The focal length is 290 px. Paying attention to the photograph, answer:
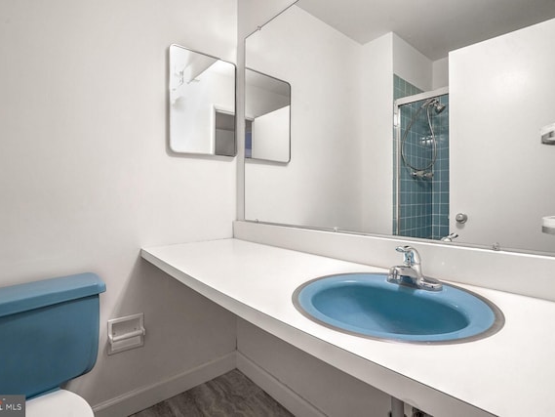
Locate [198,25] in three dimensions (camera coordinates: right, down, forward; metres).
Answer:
(-0.44, -1.02, 1.59)

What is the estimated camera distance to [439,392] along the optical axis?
42 centimetres

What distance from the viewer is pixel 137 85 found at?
1.37m

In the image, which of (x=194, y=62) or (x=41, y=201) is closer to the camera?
(x=41, y=201)

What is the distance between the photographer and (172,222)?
151 cm

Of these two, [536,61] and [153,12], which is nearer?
[536,61]

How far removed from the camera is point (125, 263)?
136cm

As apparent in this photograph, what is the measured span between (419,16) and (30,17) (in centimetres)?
148

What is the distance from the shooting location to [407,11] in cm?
107

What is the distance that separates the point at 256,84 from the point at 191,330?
1465 mm

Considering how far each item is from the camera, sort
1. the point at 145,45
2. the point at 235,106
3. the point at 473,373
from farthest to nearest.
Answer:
the point at 235,106 → the point at 145,45 → the point at 473,373

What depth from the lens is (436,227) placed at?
989mm

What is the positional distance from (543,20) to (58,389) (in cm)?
193

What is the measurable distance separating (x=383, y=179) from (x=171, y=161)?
41.4 inches

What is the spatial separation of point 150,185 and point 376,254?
1.11 metres

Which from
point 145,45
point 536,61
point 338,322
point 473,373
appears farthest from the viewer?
point 145,45

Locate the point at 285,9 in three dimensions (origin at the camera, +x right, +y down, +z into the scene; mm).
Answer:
(39, -1050, 1511)

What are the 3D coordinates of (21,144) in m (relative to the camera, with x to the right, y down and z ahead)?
(-1.00, -0.25, 1.09)

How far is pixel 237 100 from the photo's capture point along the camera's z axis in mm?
1801

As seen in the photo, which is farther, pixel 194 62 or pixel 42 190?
pixel 194 62

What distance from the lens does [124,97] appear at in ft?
4.38

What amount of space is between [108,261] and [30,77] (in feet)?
2.66

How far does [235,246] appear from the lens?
1515mm
